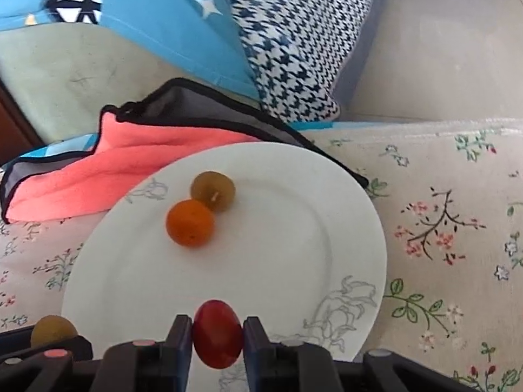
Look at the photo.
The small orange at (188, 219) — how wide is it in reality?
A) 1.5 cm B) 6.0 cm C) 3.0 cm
C)
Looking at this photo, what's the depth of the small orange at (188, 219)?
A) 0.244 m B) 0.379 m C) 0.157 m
A)
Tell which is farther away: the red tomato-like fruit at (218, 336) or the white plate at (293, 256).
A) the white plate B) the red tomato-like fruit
A)
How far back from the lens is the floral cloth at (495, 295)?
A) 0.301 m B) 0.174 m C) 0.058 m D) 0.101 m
B)
